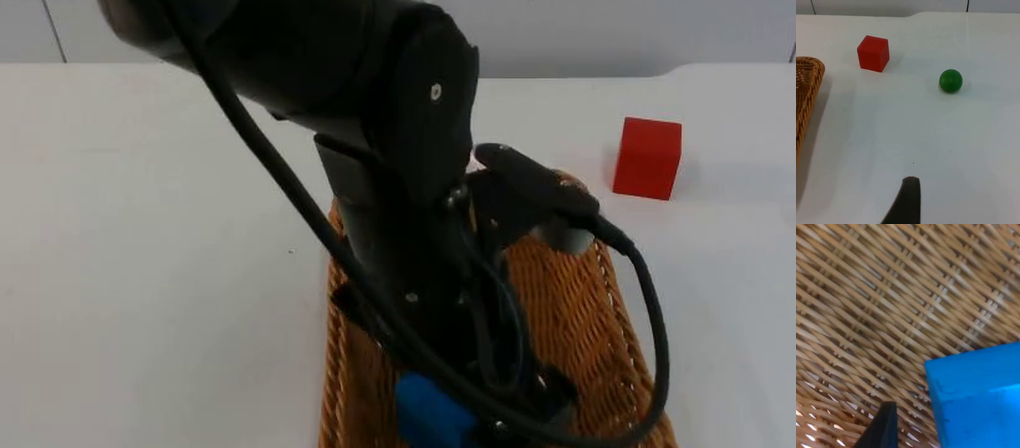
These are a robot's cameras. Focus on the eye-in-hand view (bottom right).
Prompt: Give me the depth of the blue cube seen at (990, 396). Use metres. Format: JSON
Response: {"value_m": 0.095}

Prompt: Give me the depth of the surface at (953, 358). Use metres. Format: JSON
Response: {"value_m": 0.137}

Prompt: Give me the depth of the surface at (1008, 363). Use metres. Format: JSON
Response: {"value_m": 0.115}

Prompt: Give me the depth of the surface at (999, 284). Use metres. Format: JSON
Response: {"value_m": 0.139}

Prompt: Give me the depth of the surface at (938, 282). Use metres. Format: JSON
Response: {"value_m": 0.137}

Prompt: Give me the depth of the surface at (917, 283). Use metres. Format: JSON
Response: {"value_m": 0.137}

